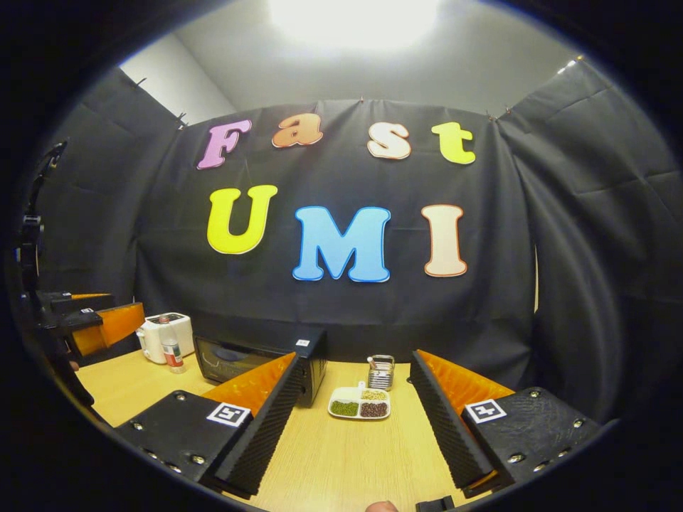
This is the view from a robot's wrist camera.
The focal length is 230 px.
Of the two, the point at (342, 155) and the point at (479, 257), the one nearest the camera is the point at (479, 257).
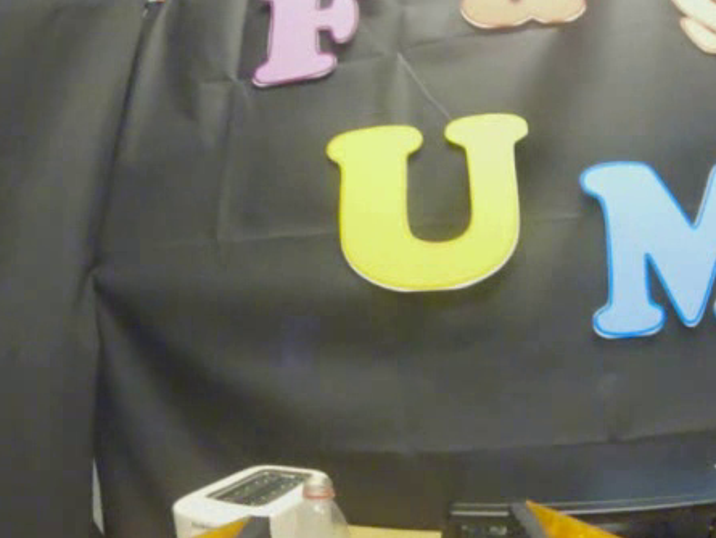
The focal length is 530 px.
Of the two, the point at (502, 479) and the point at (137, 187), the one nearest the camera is the point at (502, 479).
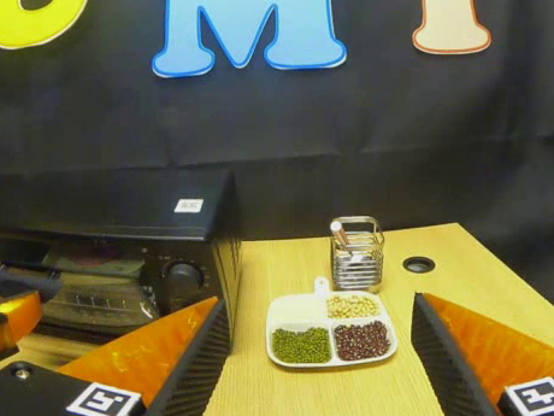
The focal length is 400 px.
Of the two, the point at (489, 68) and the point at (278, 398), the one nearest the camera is the point at (278, 398).
